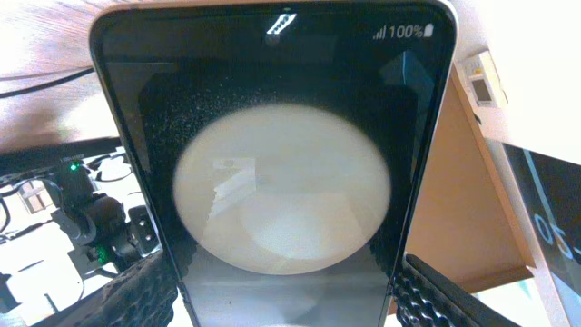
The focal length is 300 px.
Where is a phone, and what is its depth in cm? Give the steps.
Position in the image: (271, 182)
Edge pixels: (132, 163), (425, 163)
Size in the image = 425 - 132 = 293 px
True size: about 7.1 cm
Depth = focal length * true size / size in the image = 300 * 7.1 / 293 = 7.3 cm
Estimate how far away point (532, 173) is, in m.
0.834
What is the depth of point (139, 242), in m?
0.384
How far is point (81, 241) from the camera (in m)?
0.471
